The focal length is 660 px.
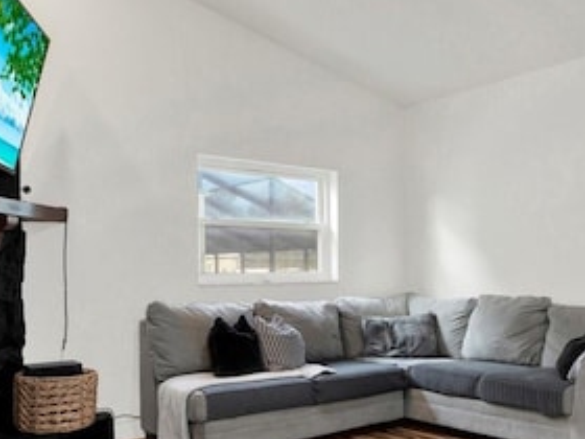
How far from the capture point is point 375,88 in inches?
229

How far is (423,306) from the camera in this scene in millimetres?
5231

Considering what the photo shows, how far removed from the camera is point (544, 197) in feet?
15.8

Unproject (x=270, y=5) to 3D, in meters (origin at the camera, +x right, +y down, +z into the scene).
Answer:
(-0.14, -1.45, 4.77)

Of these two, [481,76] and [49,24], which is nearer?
[49,24]

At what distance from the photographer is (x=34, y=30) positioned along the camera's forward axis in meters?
3.67

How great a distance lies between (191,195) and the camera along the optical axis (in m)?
4.75

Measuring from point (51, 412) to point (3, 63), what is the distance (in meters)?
1.79

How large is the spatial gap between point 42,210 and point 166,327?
996 mm

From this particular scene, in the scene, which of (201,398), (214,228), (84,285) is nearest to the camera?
(201,398)

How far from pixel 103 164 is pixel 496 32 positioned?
2731mm

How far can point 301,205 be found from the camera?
549 centimetres

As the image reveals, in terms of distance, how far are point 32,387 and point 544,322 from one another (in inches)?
128

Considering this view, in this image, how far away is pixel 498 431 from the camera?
3.85 metres

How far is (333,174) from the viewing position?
18.3 feet

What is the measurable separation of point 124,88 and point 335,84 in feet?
6.10

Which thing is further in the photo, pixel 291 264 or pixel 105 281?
pixel 291 264

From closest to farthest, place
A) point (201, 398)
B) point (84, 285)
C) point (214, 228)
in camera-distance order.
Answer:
point (201, 398)
point (84, 285)
point (214, 228)

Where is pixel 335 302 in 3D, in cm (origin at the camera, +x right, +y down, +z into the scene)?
(33, 64, 504)

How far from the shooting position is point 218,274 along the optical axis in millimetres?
4902

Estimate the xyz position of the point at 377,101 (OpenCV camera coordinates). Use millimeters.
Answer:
(754, -1016, 5930)

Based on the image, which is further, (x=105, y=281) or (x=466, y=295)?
(x=466, y=295)

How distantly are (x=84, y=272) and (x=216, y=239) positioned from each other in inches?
42.2
